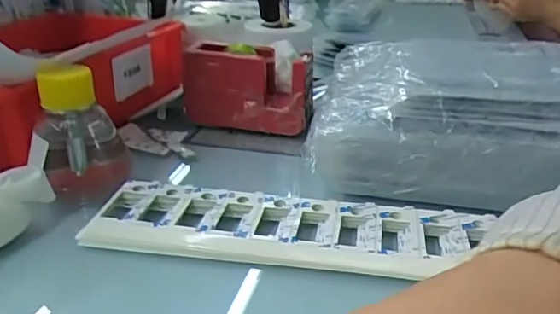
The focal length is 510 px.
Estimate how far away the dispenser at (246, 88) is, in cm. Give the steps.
Opposite edges: (182, 80), (312, 93)
Physical span ≈ 13.9 cm
Span in pixels = √((312 − 182)² + (93 − 80)²) = 131 px
Distance from the camera = focal length × physical span ÷ span in pixels = 510 × 13.9 ÷ 131 = 54.1 cm
